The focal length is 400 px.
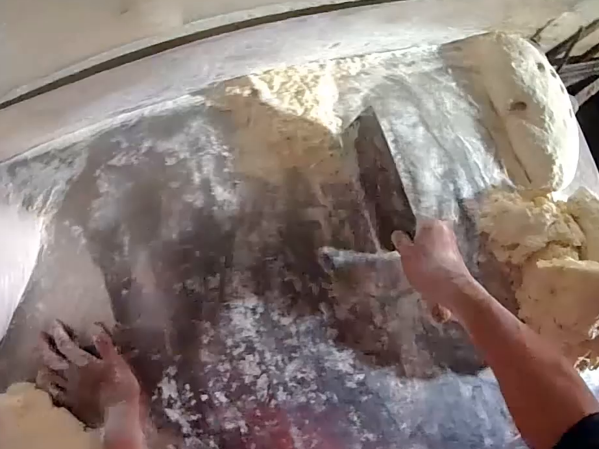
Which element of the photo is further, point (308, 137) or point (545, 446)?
point (308, 137)

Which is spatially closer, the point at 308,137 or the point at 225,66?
the point at 225,66

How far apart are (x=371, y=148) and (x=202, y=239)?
257 mm

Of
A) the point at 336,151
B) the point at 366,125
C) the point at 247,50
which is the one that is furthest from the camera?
the point at 336,151

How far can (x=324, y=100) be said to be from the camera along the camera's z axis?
1.925 feet

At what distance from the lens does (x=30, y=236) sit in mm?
458

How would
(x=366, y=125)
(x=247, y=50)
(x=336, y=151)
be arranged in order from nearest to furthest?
(x=247, y=50) < (x=366, y=125) < (x=336, y=151)

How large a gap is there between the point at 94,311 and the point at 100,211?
13.9 cm

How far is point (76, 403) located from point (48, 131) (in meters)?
0.38

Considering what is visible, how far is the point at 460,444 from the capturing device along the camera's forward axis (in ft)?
1.74

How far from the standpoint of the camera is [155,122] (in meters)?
0.54

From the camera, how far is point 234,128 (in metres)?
0.56

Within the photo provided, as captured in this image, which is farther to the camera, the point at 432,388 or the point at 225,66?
the point at 432,388

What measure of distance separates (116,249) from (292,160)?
0.908ft

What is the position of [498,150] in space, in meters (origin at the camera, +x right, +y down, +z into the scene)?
(0.349, -0.130, 0.631)

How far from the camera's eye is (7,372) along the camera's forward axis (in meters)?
0.44

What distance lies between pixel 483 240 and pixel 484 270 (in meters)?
0.05

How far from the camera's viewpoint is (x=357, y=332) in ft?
1.79

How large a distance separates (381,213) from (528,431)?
1.106ft

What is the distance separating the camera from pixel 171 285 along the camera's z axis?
0.51 m

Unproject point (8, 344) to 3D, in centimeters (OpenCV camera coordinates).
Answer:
(-42.8, 17.5, 44.8)

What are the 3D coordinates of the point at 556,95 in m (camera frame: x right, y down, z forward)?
(0.471, -0.238, 0.594)

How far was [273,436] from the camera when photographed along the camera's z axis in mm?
499
